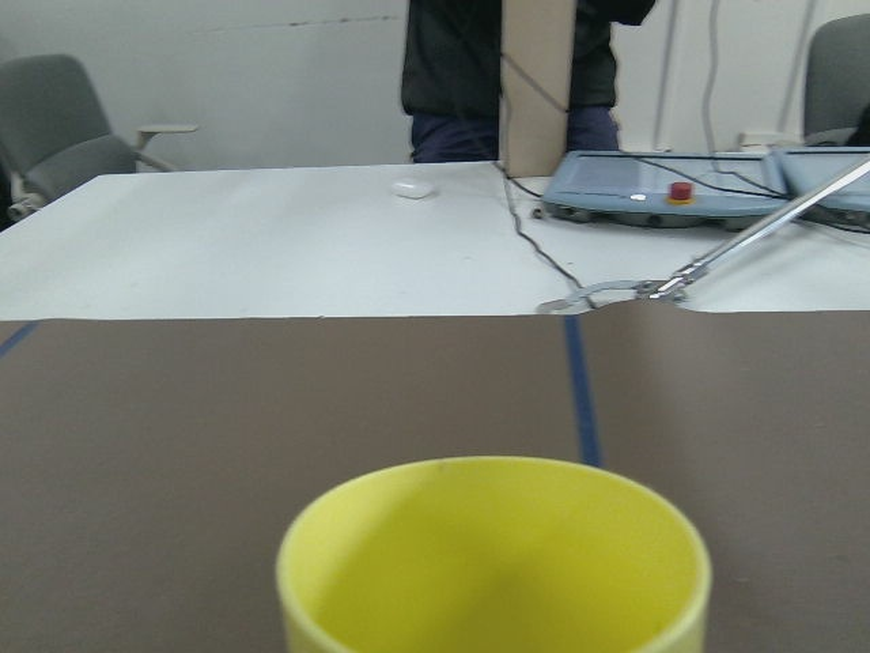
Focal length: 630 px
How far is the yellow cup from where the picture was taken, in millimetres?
142
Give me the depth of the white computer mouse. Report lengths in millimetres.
859
